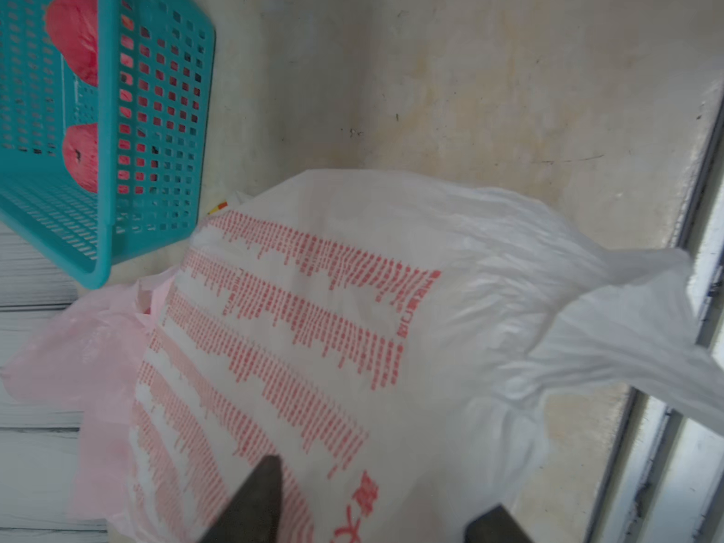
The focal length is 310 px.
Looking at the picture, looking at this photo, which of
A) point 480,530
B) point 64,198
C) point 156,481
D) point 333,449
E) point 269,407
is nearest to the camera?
point 480,530

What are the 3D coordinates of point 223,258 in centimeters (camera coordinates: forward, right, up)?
(16.3, -7.4, 0.6)

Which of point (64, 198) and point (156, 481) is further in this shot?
point (64, 198)

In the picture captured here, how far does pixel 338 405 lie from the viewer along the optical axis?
0.314 ft

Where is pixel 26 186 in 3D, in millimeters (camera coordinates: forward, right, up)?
(366, -408, 96)

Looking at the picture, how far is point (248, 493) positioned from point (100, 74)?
262 millimetres

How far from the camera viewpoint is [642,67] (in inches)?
6.73

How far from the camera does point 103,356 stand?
0.363 meters

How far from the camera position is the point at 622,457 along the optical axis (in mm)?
195

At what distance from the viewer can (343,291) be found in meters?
0.115

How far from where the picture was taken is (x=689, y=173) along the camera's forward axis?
168 millimetres

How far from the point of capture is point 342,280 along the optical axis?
0.117 meters

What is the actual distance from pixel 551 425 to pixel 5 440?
0.724 m

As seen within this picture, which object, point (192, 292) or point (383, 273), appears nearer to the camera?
point (383, 273)

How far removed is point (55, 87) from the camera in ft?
1.288

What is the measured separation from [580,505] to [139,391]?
11.41 inches

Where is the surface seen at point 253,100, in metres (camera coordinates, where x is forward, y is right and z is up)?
(0.274, -0.095, 0.139)

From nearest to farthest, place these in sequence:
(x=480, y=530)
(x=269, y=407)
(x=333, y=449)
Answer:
(x=480, y=530), (x=333, y=449), (x=269, y=407)

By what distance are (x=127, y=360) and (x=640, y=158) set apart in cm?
49.9

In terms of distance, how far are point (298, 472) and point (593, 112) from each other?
0.728 feet

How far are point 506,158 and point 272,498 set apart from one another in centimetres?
20.6

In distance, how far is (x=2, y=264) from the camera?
42.6 cm

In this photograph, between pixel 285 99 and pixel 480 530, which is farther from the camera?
pixel 285 99
